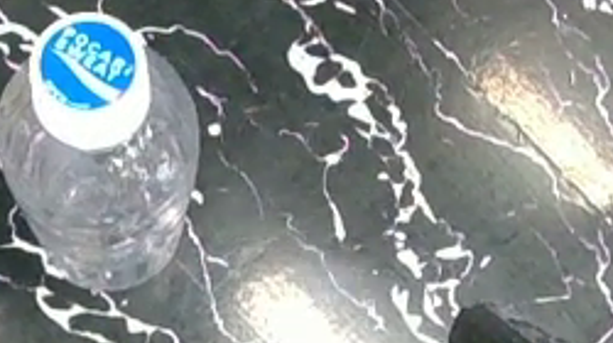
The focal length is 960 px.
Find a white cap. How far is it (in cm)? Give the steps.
Pixel: (87, 64)
Edges: (84, 13), (95, 150)
Span in the image = √((95 - 84)² + (150 - 13)²) = 137 px
Actual span ≈ 3.6 cm
Distance from the camera = focal length · actual span / span in the image = 960 · 3.6 / 137 = 25.2 cm
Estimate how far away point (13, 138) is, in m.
0.276
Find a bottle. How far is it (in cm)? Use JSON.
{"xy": [99, 126], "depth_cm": 24.5}
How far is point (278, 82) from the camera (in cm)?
46.5
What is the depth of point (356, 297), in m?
0.445
